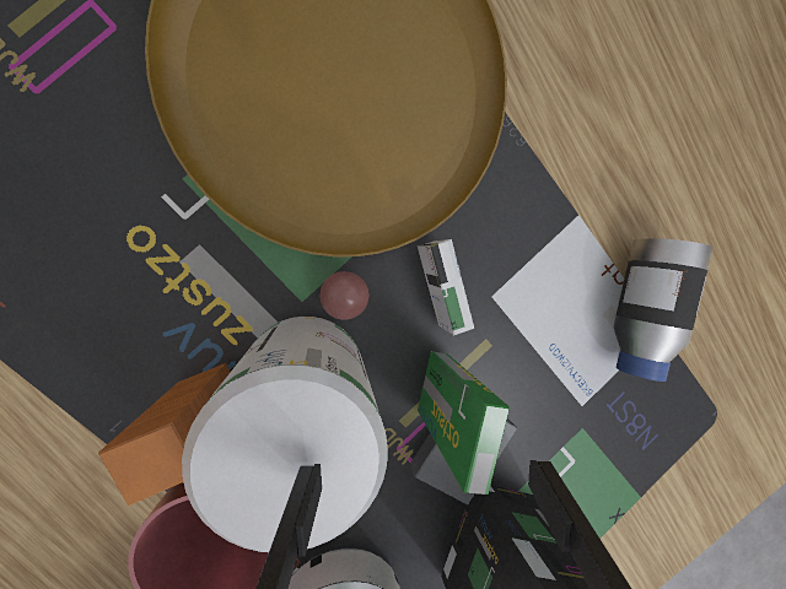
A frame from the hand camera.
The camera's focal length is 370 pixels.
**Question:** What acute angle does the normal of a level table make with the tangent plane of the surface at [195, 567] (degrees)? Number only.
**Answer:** 5

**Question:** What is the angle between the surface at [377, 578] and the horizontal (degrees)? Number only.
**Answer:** 90

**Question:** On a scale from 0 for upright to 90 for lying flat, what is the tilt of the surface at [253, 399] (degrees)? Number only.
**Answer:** 90

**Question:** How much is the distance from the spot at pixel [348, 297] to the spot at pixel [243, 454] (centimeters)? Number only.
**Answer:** 10.1

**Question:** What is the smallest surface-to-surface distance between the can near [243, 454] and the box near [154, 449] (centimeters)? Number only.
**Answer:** 0.5

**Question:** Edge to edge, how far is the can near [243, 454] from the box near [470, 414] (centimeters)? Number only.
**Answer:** 4.3

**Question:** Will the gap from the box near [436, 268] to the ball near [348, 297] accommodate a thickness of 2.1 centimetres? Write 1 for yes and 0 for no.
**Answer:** 1

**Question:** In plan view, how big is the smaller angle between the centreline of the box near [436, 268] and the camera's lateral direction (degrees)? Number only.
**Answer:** 74

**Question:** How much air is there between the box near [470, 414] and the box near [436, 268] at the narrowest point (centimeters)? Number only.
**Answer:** 1.8

